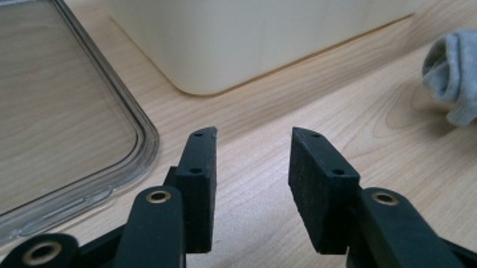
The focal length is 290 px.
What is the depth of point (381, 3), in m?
0.24
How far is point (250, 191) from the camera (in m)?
0.15
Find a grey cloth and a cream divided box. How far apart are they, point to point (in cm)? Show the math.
Grey cloth: pixel (465, 64), depth ≈ 14.7 cm
Cream divided box: pixel (221, 28), depth ≈ 16.2 cm
Gap in the image plane ≈ 12.8 cm
Depth gap = 16.2 - 14.7 = 1.5 cm
Distance = sqrt(gap in the image plane^2 + depth gap^2) = sqrt(12.8^2 + 1.5^2) = 12.9 cm
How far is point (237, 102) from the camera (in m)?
0.20
